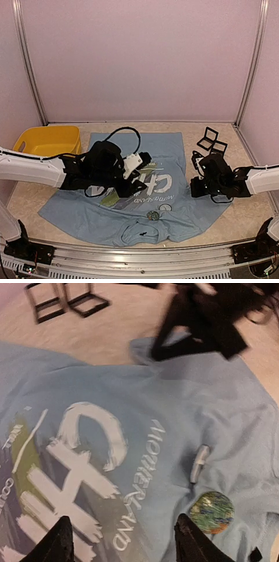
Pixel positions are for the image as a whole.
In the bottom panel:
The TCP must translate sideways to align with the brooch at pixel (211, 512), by 8.8 cm right.
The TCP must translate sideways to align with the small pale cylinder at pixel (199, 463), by 8.7 cm right.
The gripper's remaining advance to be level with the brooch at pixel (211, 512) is 5.5 cm.
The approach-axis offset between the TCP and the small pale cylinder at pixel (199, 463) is 11.1 cm.
